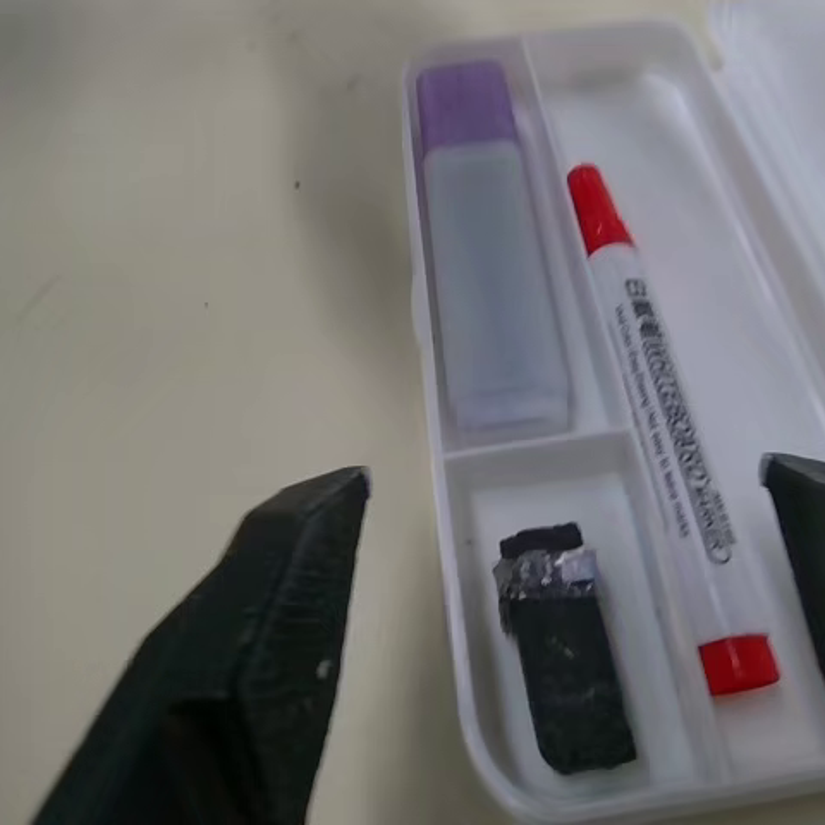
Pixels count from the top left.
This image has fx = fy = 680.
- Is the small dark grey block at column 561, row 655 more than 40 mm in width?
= no
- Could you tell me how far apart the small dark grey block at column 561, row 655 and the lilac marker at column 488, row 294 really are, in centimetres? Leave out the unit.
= 7.9
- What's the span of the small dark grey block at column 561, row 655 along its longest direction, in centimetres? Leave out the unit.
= 4.3
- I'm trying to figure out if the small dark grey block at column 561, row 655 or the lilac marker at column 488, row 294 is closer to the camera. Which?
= small dark grey block
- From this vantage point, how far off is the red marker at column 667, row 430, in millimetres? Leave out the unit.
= 140
